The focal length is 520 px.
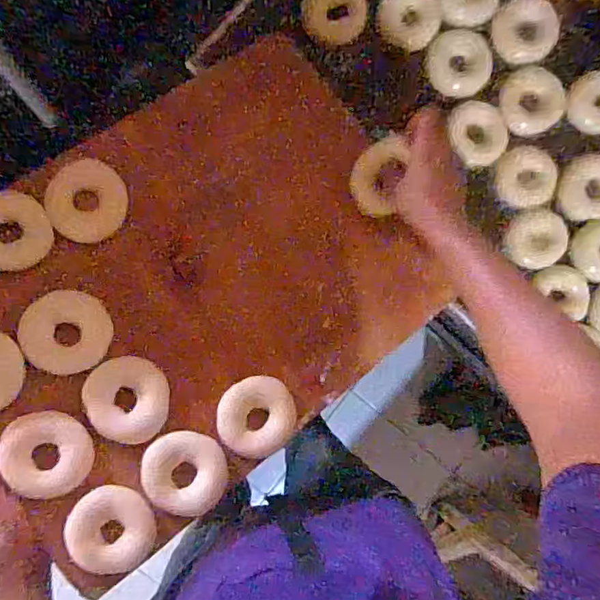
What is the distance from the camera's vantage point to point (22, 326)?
55.5 centimetres

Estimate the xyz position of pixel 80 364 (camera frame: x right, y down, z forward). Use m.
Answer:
(-0.246, 0.074, 0.564)

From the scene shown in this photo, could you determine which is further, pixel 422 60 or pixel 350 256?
pixel 422 60

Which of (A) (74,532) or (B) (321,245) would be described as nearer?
(A) (74,532)

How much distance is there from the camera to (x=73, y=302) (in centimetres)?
57.1

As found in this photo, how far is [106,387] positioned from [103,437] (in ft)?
0.18

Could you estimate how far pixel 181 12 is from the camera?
2.268 feet

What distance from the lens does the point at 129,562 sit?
0.52 meters

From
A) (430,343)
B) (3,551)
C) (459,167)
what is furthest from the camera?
(459,167)

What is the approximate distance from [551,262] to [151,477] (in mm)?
672

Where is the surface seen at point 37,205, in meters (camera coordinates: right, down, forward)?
(-0.301, -0.105, 0.591)

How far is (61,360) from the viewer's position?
0.56 meters

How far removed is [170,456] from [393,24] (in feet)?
2.32

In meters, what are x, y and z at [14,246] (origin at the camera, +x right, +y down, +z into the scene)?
(-0.325, -0.059, 0.581)

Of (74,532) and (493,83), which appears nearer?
(74,532)

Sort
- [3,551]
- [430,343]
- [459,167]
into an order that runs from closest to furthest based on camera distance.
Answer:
[3,551] → [430,343] → [459,167]

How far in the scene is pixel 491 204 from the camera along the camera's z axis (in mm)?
853

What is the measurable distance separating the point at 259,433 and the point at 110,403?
0.17 meters

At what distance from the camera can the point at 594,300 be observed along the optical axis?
0.86 m

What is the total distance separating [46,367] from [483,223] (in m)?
0.66

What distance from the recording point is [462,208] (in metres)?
0.84

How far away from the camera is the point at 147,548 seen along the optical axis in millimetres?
534

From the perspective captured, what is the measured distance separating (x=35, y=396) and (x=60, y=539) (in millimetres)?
156
